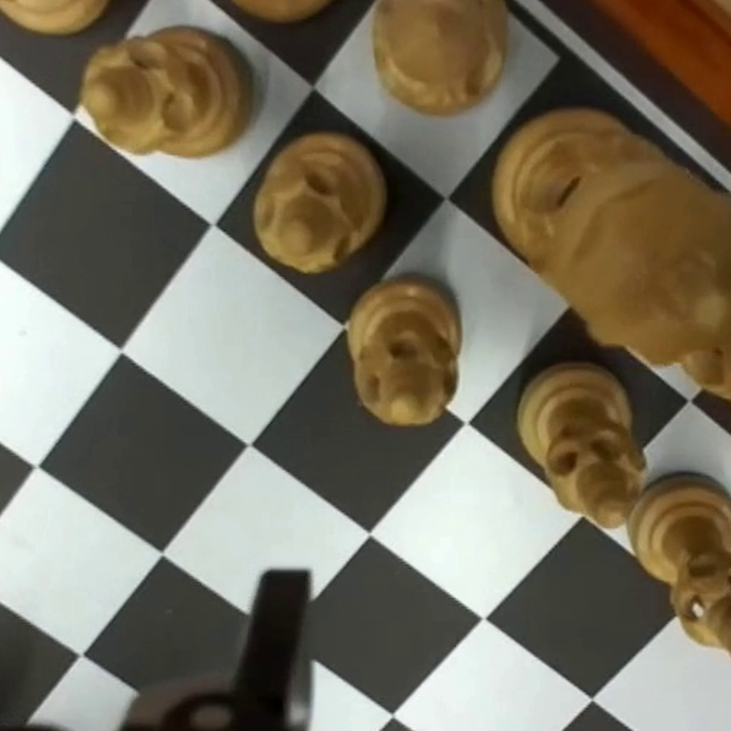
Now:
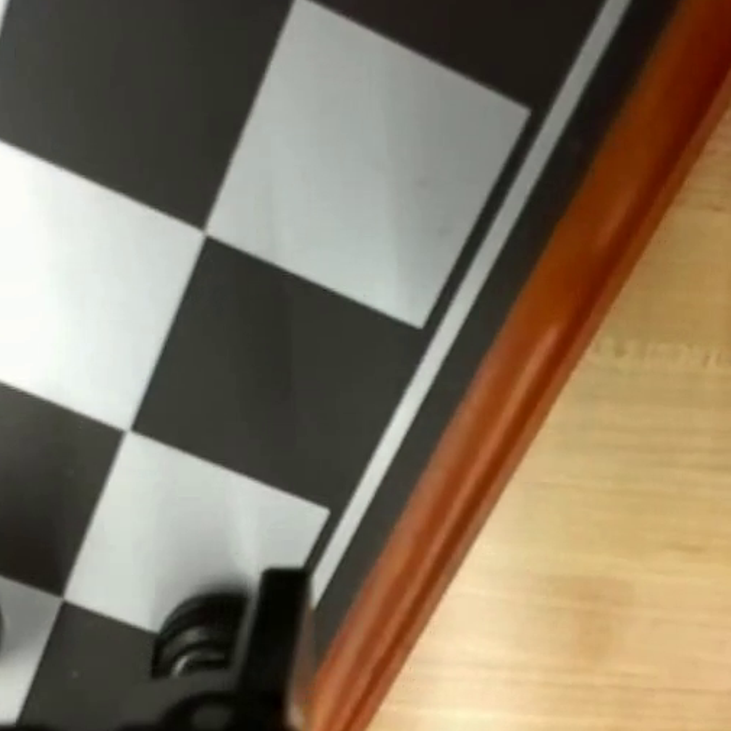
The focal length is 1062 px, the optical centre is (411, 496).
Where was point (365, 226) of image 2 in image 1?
out of view
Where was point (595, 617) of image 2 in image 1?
out of view
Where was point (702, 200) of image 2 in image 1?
out of view
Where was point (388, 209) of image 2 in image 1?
out of view
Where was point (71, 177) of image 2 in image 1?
out of view
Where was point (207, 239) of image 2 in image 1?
out of view
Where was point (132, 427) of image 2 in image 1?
out of view
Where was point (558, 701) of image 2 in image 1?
out of view
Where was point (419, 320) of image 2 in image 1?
out of view
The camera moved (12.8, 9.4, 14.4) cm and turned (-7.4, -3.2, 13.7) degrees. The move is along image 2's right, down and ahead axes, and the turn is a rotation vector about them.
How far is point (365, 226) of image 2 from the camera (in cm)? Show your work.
In image 1: out of view, so can't triangulate
Estimated depth ≈ 17.6 cm
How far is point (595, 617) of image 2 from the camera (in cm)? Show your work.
In image 1: out of view, so can't triangulate
Estimated depth ≈ 23.5 cm
